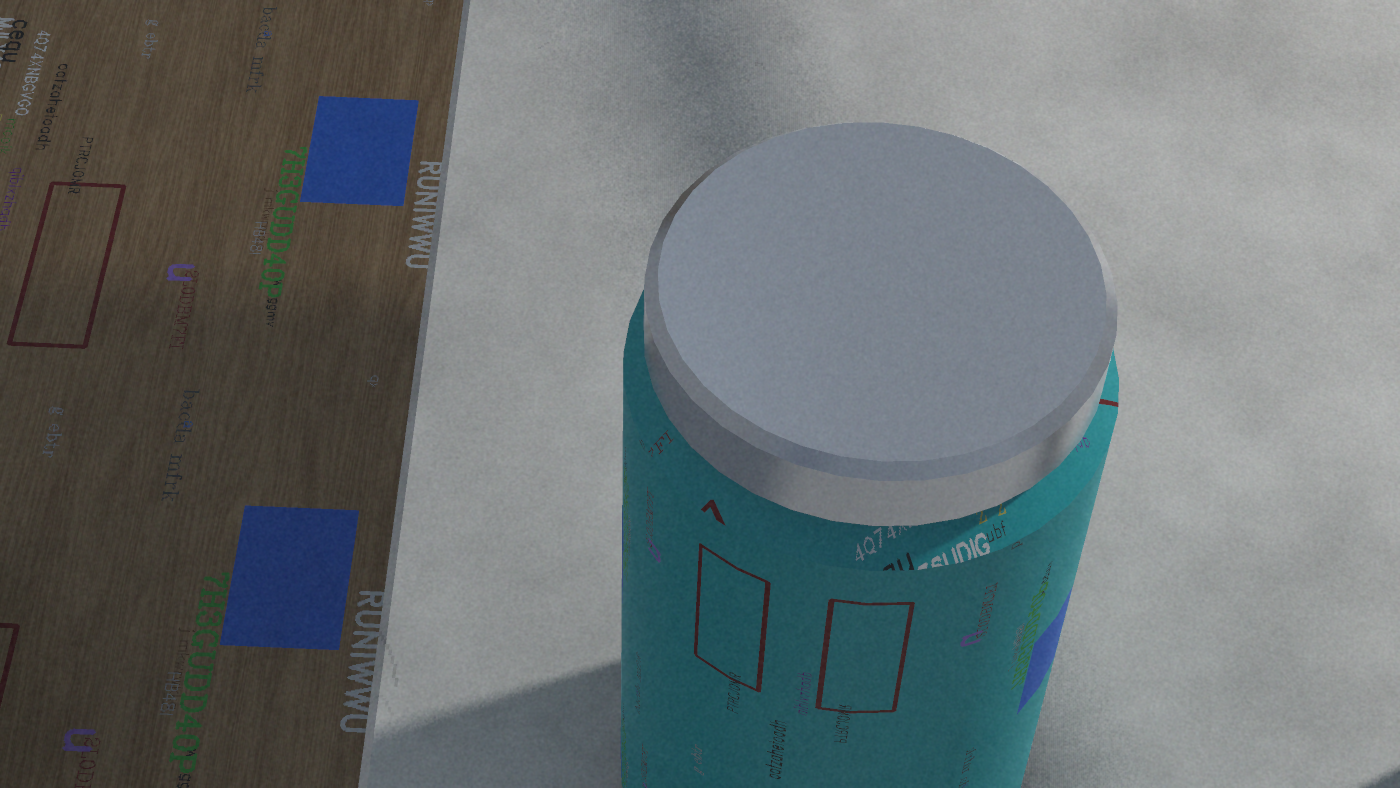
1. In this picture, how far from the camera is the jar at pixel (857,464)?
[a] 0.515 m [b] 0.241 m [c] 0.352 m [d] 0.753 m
c
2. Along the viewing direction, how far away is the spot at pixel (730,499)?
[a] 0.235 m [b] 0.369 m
b
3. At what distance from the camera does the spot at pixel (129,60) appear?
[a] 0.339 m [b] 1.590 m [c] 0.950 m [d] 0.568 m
b
